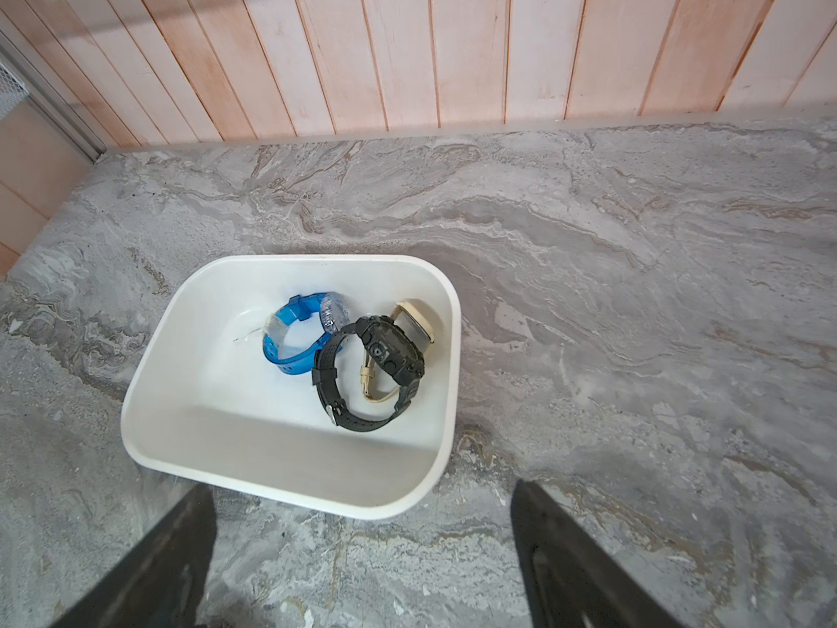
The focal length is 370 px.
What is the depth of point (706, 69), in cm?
33.7
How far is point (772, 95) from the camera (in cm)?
33.6
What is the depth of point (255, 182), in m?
0.497
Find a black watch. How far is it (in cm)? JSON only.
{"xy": [395, 354], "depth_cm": 24.8}
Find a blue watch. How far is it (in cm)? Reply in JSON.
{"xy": [302, 307], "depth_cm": 34.0}
